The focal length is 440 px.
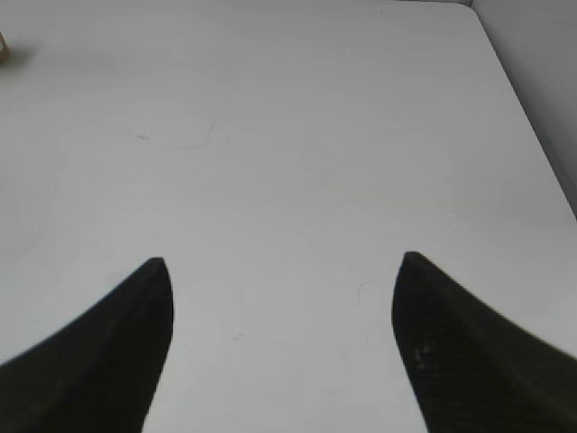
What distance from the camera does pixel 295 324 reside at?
1.072ft

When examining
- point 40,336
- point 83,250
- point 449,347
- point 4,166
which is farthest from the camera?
point 4,166

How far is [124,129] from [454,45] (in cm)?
40.8

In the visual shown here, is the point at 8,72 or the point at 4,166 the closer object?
the point at 4,166

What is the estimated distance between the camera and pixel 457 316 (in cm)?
8.8

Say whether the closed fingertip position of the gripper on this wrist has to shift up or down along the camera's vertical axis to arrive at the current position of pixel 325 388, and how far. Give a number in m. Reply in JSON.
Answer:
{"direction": "down", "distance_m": 0.101}

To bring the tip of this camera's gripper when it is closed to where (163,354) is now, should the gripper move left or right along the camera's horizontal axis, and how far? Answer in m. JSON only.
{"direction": "left", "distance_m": 0.031}

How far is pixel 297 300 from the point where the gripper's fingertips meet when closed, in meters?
0.223

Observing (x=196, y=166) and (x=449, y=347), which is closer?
(x=449, y=347)

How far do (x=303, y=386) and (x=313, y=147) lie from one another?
226 millimetres

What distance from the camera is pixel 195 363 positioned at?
1.004 feet

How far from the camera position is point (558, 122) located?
1.579 feet

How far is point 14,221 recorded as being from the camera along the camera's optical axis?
0.370m

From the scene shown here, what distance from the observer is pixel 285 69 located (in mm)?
515

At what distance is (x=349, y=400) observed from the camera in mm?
296

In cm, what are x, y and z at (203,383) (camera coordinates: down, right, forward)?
(12.3, -5.8, 29.9)

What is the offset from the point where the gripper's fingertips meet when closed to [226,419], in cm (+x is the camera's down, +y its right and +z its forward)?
(11.5, -4.0, 16.5)

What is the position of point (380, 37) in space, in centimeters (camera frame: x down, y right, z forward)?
(-20.6, 11.3, 56.4)

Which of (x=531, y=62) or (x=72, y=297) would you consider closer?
(x=72, y=297)

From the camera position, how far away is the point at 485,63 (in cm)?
53.8

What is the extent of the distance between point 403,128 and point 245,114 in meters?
0.166

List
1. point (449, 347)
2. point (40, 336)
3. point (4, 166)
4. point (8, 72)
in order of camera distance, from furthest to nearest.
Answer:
1. point (8, 72)
2. point (4, 166)
3. point (40, 336)
4. point (449, 347)

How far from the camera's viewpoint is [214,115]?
0.460 meters

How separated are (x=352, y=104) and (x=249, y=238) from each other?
20.5 centimetres

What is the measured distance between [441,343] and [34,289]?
330 mm

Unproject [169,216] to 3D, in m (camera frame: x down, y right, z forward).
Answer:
(0.014, -0.103, 0.380)

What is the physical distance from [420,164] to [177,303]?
259mm
